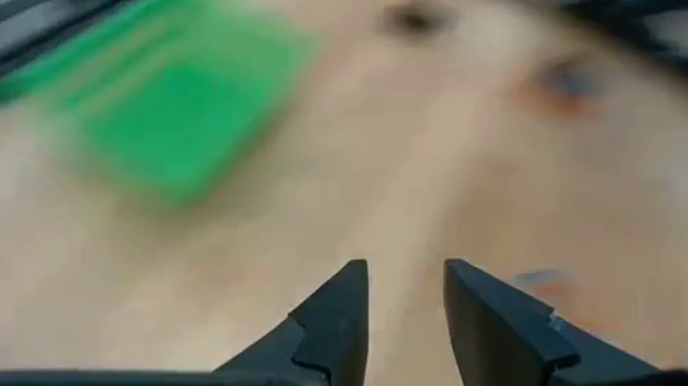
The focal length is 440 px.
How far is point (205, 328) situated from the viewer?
25.3 cm

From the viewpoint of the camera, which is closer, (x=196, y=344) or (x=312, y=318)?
(x=312, y=318)

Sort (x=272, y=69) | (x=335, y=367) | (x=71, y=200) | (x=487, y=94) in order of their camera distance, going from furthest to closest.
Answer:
(x=487, y=94), (x=272, y=69), (x=71, y=200), (x=335, y=367)

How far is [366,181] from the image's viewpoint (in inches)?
13.24

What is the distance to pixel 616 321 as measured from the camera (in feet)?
1.022

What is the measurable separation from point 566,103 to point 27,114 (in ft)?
1.531

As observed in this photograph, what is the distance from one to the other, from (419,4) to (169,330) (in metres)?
0.416

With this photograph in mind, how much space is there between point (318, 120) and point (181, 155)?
110 millimetres

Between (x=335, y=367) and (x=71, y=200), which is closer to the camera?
(x=335, y=367)

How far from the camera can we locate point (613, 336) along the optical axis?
0.996ft

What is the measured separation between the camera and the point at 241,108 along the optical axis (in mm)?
348

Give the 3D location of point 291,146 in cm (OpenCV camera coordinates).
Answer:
(-4.0, -3.6, 34.0)

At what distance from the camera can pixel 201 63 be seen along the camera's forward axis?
365 mm

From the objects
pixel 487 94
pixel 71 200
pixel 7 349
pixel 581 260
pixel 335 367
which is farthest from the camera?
pixel 487 94

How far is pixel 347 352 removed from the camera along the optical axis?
0.069m

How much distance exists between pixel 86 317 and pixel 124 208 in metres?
0.071

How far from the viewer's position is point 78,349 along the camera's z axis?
0.769ft

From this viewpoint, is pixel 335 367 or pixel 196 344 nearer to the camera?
pixel 335 367

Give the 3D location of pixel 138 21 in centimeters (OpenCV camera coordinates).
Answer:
(-15.7, -13.1, 34.6)

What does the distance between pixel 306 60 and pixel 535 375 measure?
0.373 m

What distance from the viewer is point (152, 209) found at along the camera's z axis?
287mm

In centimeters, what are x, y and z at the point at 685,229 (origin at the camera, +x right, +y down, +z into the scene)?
(31.1, 3.2, 38.1)

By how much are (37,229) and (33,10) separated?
0.187m
